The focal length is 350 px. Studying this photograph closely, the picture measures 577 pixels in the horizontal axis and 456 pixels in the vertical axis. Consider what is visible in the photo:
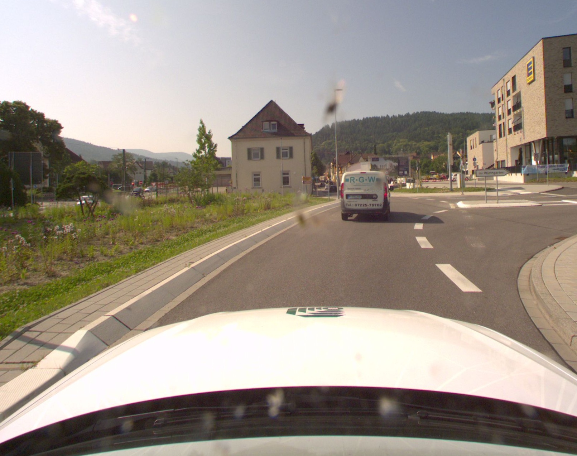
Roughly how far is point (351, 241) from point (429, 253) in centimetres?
201

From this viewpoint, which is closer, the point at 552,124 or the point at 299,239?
the point at 299,239

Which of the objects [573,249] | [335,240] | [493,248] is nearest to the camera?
[573,249]

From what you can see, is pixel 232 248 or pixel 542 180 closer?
pixel 232 248

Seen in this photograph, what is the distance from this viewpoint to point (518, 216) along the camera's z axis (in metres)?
13.0

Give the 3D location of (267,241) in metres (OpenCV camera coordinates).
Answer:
(-0.52, 0.30, 8.96)

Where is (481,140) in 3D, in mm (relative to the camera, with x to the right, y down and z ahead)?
(44246, -19550, 74581)

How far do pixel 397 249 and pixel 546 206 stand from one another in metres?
13.9

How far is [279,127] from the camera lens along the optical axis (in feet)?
164

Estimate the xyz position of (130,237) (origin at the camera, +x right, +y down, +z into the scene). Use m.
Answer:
(-4.51, 0.22, 10.44)

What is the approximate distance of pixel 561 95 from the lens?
125ft

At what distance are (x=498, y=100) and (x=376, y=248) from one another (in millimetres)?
66638

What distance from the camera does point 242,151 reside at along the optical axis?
1972 inches

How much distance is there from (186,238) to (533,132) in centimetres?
5130

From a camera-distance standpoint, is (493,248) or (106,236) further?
(106,236)

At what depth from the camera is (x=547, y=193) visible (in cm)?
2505

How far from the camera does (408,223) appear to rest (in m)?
11.8

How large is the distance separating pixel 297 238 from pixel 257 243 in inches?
48.4

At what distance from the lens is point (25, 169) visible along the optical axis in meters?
44.6

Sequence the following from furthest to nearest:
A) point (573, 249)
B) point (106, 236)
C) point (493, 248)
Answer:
point (106, 236)
point (493, 248)
point (573, 249)

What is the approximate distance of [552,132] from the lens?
128 ft

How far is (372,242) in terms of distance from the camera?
27.5 ft

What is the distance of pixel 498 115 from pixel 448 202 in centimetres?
4997
